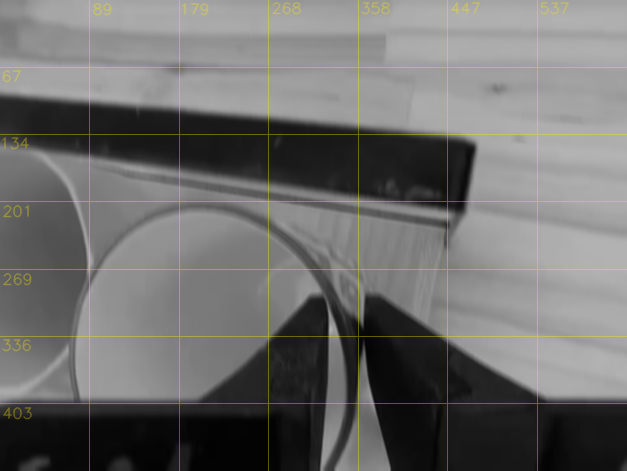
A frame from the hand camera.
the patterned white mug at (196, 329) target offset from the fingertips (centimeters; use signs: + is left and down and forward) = [5, 3, 3]
